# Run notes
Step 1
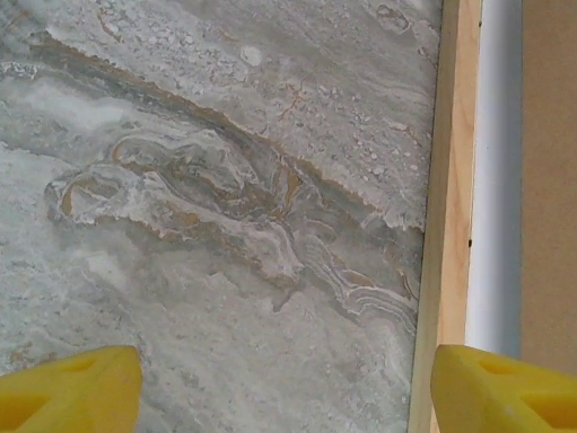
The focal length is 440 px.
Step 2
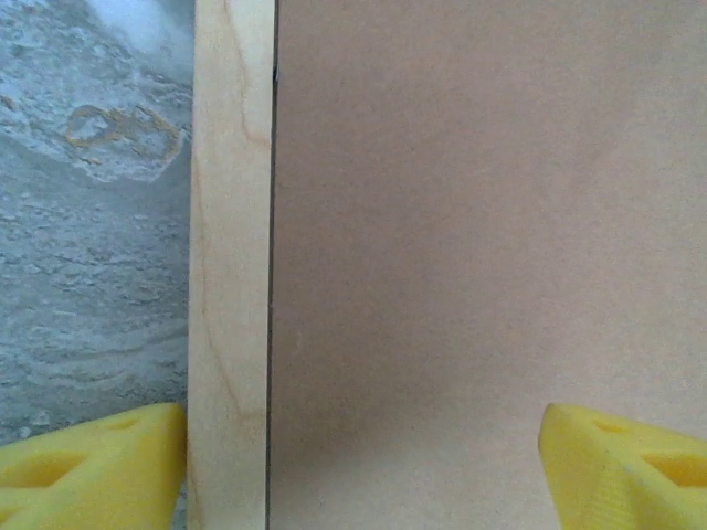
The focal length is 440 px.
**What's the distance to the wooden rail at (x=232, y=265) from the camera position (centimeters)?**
From where the picture was taken, the wooden rail at (x=232, y=265) is about 8.7 cm away.

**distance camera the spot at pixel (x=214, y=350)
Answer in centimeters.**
Relative to the camera, the spot at pixel (x=214, y=350) sits at a depth of 8.6 cm.

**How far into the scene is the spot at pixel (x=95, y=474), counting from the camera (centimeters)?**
The spot at pixel (x=95, y=474) is at a depth of 6.3 cm.

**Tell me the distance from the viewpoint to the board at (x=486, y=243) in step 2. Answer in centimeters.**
The camera depth at the board at (x=486, y=243) in step 2 is 12.8 cm.

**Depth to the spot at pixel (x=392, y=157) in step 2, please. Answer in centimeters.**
Relative to the camera, the spot at pixel (x=392, y=157) in step 2 sits at a depth of 11.5 cm.

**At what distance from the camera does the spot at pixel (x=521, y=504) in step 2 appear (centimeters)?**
The distance between the camera and the spot at pixel (x=521, y=504) in step 2 comes out to 13.4 cm.

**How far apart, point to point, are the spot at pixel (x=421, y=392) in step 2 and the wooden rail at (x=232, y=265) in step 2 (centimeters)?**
The spot at pixel (x=421, y=392) in step 2 and the wooden rail at (x=232, y=265) in step 2 sit about 6.5 cm from each other.

